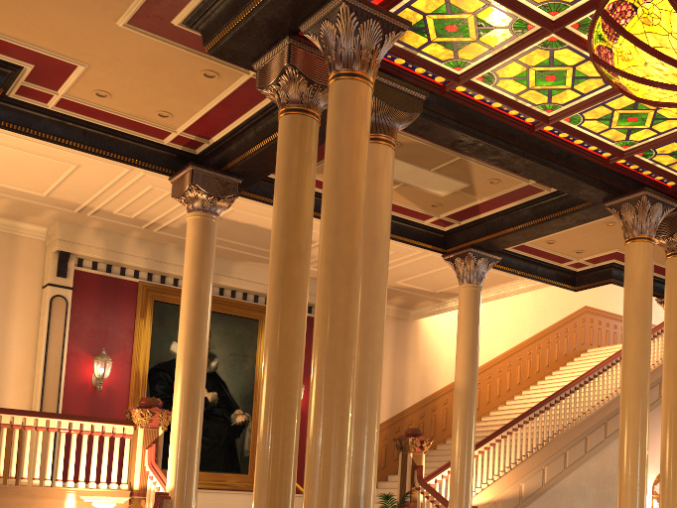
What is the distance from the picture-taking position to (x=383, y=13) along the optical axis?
24.3 ft

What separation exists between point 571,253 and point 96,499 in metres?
8.08

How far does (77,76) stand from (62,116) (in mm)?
986

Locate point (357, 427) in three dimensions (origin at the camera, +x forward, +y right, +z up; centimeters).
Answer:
(764, 17, -152)

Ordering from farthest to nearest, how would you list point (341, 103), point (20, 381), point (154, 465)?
point (20, 381), point (154, 465), point (341, 103)

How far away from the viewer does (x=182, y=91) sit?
9802mm

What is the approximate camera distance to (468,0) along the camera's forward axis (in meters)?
7.69

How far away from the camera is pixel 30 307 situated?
14.7m

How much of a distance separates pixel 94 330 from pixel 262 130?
6199 mm

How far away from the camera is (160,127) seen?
1064cm

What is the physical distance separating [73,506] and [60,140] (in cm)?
422

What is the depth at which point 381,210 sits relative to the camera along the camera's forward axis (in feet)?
27.0

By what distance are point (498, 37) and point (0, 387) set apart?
9.79m

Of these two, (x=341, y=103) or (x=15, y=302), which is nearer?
(x=341, y=103)

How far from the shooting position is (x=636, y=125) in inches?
373

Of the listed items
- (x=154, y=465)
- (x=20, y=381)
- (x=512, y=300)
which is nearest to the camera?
(x=154, y=465)

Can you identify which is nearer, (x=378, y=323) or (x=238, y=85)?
(x=378, y=323)

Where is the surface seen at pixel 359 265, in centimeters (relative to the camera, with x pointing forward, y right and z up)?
(697, 17, -9)

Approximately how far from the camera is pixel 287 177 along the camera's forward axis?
25.7 feet

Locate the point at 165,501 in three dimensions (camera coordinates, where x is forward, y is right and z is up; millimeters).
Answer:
(9873, -1966, -2813)

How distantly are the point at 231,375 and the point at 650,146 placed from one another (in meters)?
8.86

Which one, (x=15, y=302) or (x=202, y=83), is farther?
(x=15, y=302)

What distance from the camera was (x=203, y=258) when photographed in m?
10.7
